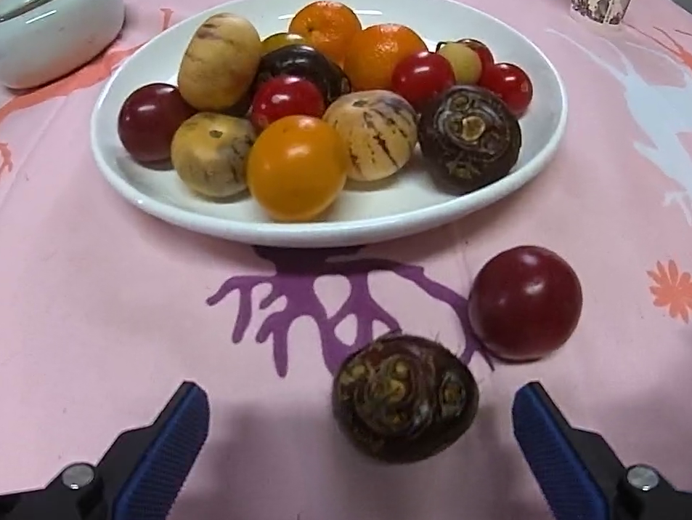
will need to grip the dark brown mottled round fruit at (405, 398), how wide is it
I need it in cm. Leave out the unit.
4.1
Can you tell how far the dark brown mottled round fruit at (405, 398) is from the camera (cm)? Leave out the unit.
12.5
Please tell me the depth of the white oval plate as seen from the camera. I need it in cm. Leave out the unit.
14.4
